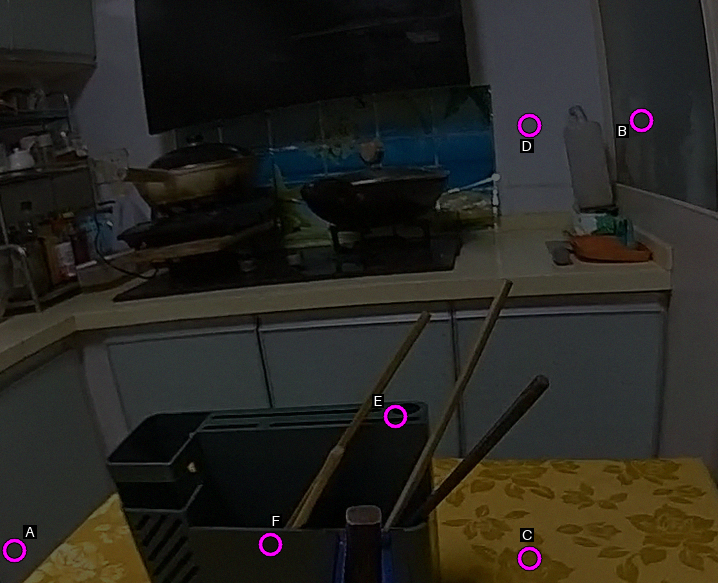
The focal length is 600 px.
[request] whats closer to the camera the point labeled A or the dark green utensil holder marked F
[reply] The dark green utensil holder marked F
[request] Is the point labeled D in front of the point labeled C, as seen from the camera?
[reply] No
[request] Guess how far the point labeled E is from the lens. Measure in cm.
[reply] 37 centimetres
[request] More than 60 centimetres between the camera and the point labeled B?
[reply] Yes
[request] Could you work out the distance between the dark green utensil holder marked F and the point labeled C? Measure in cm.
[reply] 23 centimetres
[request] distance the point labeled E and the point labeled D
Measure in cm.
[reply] 128 centimetres
